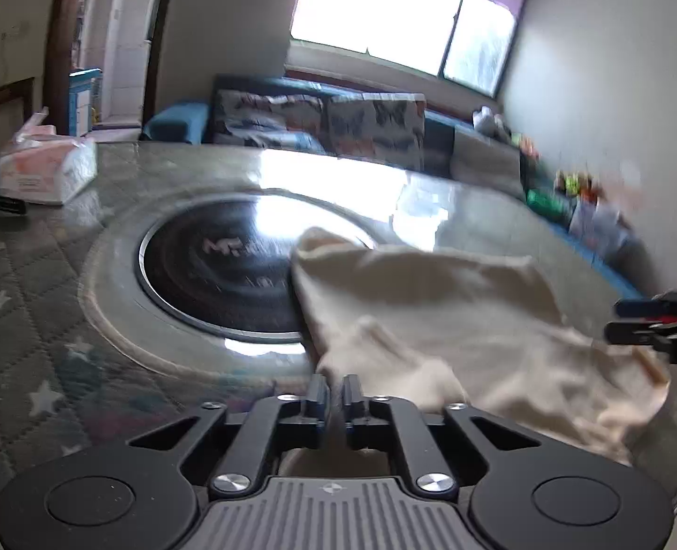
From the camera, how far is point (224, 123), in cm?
160.9 centimeters, roughly.

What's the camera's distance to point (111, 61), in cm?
Depth: 282.3 centimeters.

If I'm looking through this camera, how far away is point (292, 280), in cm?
Maybe 29.2 centimeters.

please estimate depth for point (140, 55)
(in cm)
Close to 291.5 centimeters.

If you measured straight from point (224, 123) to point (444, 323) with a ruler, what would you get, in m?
My estimate is 1.701 meters.

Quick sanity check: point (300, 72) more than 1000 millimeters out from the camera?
Yes

